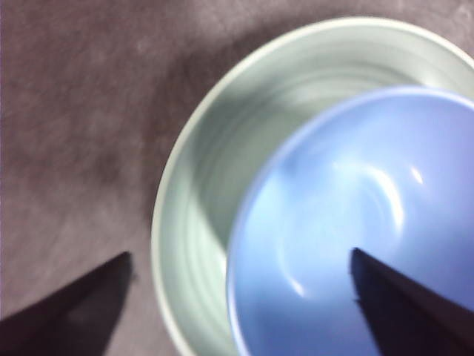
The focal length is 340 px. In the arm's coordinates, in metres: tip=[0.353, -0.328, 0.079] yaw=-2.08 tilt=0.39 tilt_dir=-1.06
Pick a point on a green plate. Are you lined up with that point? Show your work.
Green plate: at (326, 62)
Where the gripper would land: (242, 256)
Error right in the image: about 0.047 m
Error up in the image: about 0.084 m
Image right, in the arm's axes = (cos(yaw), sin(yaw)) = (cos(-2.08), sin(-2.08)) = (-0.487, -0.873)
Image up, in the arm's axes = (-sin(yaw), cos(yaw)) = (0.873, -0.487)
Move = error right * image right + error up * image up = 0.047 * (-0.487, -0.873) + 0.084 * (0.873, -0.487) = (0.050, -0.082) m
New position = tip + move = (0.353, -0.328) + (0.050, -0.082) = (0.403, -0.410) m
Distance to move = sqrt(0.050^2 + (-0.082)^2) = 0.096 m
Lined up (within 0.02 m)? 0.096 >= 0.02, so no
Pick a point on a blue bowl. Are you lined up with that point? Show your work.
Blue bowl: at (374, 177)
Where the gripper would land: (242, 256)
Error right in the image: about 0.079 m
Error up in the image: about 0.029 m
Image right, in the arm's axes = (cos(yaw), sin(yaw)) = (cos(-2.08), sin(-2.08)) = (-0.487, -0.873)
Image up, in the arm's axes = (-sin(yaw), cos(yaw)) = (0.873, -0.487)
Move = error right * image right + error up * image up = 0.079 * (-0.487, -0.873) + 0.029 * (0.873, -0.487) = (-0.013, -0.083) m
New position = tip + move = (0.353, -0.328) + (-0.013, -0.083) = (0.340, -0.411) m
Distance to move = sqrt((-0.013)^2 + (-0.083)^2) = 0.084 m
Lined up (within 0.02 m)? 0.084 >= 0.02, so no
